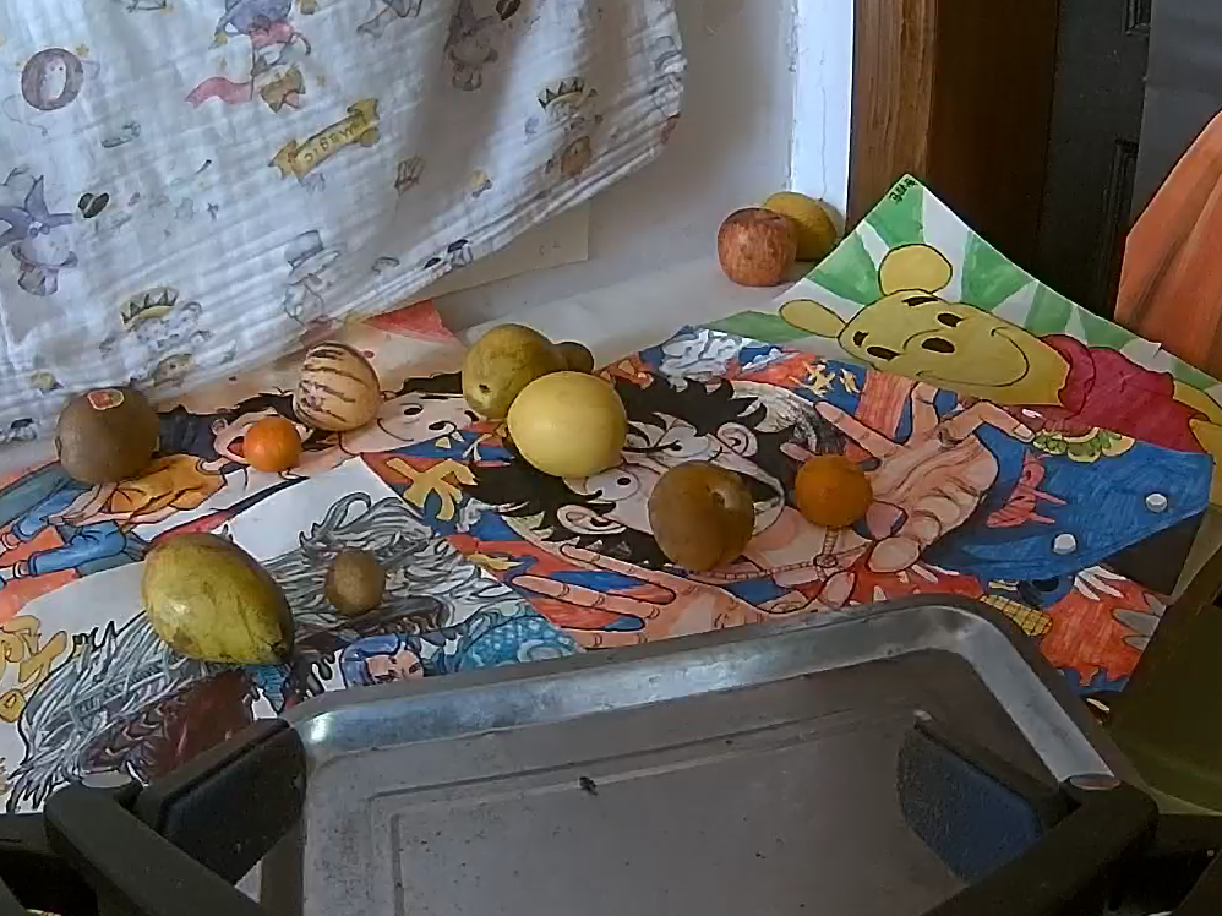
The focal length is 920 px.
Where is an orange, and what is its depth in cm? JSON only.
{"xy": [832, 489], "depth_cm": 43.0}
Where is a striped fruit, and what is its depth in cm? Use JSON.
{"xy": [334, 396], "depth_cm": 51.2}
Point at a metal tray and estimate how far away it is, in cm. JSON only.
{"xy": [696, 805], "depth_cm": 30.7}
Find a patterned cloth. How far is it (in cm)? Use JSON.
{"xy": [70, 25], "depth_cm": 37.5}
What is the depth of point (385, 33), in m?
0.48
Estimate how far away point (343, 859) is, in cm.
29.2
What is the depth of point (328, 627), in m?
0.39
